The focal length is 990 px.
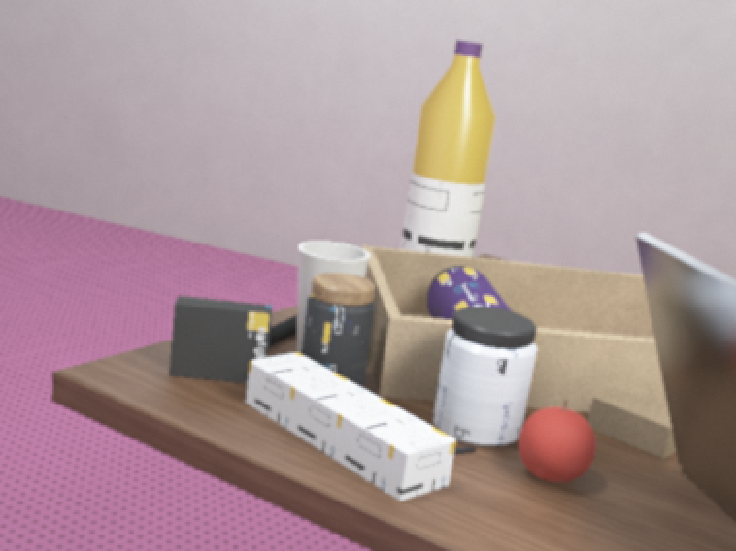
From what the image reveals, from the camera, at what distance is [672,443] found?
0.848m

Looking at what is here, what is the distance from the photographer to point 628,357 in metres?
0.915

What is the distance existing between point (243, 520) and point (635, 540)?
125.5 cm

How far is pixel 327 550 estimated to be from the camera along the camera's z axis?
1783 mm

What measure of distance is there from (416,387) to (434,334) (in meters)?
0.052

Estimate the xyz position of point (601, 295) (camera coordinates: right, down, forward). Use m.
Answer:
(0.277, 0.025, 1.164)

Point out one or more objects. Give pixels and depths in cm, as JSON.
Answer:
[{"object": "jar", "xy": [340, 324], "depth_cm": 86.7}, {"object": "bottle", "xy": [451, 160], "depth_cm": 112.7}, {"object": "box", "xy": [218, 338], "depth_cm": 87.7}]

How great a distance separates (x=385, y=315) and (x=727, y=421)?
0.328m

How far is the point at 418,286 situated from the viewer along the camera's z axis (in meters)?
1.138

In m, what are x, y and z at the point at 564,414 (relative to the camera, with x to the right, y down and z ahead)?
(0.153, 0.109, 0.763)

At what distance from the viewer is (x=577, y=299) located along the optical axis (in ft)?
3.814

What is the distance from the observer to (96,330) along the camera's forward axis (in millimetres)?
2715

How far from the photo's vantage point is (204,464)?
0.780m

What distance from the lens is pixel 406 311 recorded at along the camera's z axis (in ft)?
3.756
